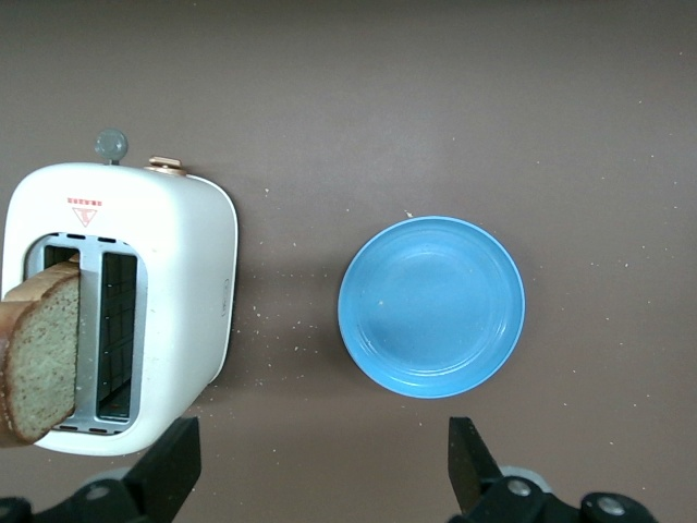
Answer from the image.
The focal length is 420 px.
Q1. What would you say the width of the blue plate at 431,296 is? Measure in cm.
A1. 19.8 centimetres

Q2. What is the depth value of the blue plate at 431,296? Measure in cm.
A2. 46.5 centimetres

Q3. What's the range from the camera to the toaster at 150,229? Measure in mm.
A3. 297 millimetres

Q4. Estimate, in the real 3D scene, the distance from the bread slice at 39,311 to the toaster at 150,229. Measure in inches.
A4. 3.3 inches

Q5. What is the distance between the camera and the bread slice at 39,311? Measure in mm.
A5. 262 millimetres

